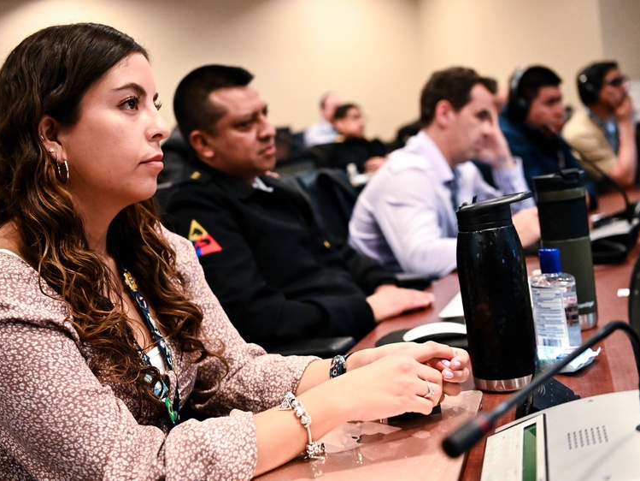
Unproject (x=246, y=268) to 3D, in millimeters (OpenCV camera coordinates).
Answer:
(-185, 70, 1841)

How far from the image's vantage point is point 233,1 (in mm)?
8829

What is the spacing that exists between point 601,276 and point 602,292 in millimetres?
181

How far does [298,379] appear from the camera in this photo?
1.20 meters

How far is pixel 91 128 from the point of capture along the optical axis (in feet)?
3.51

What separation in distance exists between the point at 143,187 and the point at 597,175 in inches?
128

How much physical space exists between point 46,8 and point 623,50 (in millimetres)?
6295

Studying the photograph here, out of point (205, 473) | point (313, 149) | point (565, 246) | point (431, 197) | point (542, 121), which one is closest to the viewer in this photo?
point (205, 473)

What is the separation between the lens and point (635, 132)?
459 cm

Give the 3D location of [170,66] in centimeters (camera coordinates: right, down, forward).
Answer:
(-175, -203, 855)

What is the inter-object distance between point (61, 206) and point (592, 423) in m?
0.75

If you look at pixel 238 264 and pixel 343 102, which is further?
pixel 343 102

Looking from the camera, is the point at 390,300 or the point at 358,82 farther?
the point at 358,82

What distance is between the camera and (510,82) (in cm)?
417

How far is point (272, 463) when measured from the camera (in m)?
0.90

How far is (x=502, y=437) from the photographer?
0.87 metres

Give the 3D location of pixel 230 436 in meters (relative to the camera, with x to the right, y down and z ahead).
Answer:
(-0.11, 0.24, 0.89)

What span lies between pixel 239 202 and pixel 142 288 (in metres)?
0.79

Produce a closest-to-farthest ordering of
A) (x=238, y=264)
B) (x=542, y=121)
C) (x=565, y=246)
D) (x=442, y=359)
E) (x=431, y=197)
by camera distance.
(x=442, y=359) < (x=565, y=246) < (x=238, y=264) < (x=431, y=197) < (x=542, y=121)

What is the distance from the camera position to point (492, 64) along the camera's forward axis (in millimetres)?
8132

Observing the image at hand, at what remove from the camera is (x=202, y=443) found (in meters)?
0.87

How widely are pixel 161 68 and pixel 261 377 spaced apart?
774 cm

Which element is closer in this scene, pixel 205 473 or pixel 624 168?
pixel 205 473
